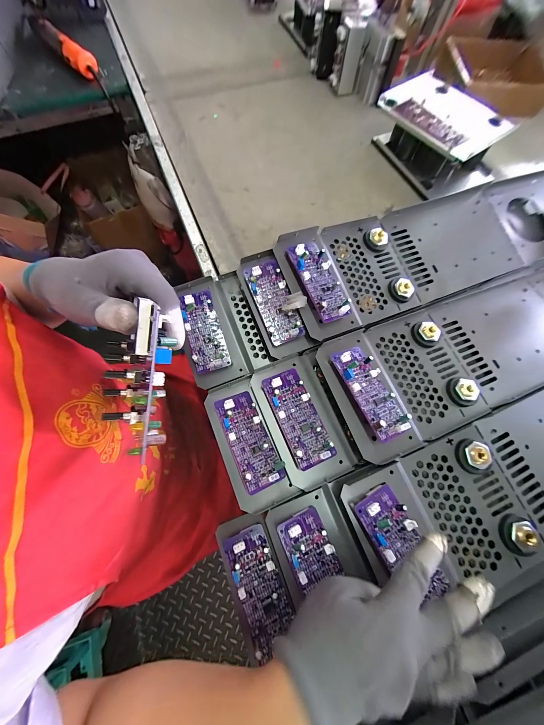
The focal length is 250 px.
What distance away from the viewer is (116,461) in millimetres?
242

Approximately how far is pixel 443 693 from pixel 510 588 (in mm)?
136

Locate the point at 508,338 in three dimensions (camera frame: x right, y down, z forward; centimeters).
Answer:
(34.4, -3.5, 37.0)

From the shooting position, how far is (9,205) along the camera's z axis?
3.315 feet

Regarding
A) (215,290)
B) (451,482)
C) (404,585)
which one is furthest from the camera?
(215,290)

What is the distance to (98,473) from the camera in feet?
0.736

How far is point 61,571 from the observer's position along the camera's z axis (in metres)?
0.188

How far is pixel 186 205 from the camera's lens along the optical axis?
478mm

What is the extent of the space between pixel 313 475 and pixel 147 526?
0.208m

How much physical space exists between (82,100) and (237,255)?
636mm

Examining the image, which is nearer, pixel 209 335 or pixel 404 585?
pixel 404 585

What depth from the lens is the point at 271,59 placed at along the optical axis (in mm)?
669

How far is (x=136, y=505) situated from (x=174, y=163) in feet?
1.985

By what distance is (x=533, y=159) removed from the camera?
0.679m

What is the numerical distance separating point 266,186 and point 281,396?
423 mm

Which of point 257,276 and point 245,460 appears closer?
point 245,460

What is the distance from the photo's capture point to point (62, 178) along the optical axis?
0.903 metres

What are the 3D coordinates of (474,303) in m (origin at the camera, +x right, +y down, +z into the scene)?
(0.301, -0.088, 0.378)

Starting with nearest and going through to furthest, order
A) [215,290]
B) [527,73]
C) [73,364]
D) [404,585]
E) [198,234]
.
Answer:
[404,585] < [73,364] < [215,290] < [198,234] < [527,73]

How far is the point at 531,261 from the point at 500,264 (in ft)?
0.188

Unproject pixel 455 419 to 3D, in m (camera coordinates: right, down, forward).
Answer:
(0.229, 0.071, 0.318)

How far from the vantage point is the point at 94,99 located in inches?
24.11

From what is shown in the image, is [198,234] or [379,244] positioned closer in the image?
[379,244]
